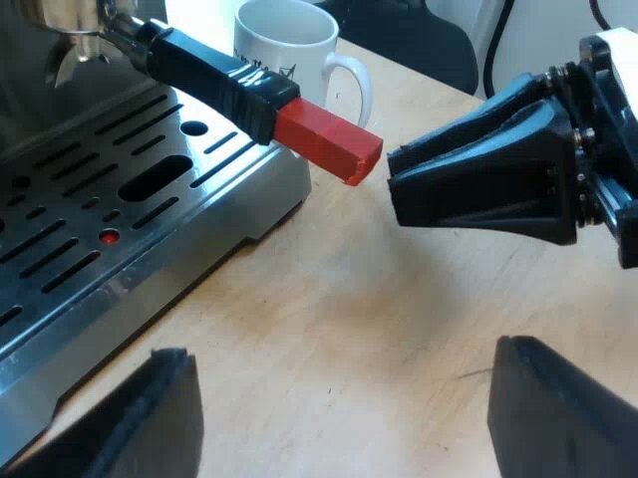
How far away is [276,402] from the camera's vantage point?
34.5 centimetres

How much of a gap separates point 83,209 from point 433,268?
241 mm

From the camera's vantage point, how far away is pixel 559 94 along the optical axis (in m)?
0.25

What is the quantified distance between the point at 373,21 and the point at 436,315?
0.81 meters

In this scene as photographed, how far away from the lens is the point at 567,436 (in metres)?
0.09

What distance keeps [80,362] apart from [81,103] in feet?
0.61

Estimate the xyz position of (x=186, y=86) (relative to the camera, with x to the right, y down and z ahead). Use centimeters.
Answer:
(-6.6, -7.9, 28.6)

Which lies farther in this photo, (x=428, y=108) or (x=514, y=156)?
(x=428, y=108)

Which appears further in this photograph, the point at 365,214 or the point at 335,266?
the point at 365,214

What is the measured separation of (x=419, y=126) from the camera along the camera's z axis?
579mm

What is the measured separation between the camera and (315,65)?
1.526 feet

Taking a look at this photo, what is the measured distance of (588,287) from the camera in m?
0.46

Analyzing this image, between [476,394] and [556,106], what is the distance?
200 millimetres

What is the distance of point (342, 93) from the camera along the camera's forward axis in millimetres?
598

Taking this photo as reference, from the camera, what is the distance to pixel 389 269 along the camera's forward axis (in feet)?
1.43

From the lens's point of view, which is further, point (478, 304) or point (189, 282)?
point (478, 304)

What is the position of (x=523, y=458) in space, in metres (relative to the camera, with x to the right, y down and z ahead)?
(0.033, 0.035, 0.104)

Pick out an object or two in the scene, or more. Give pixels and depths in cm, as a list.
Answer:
- steel espresso machine (120, 239): 33.5 cm
- wooden table (350, 289): 41.6 cm
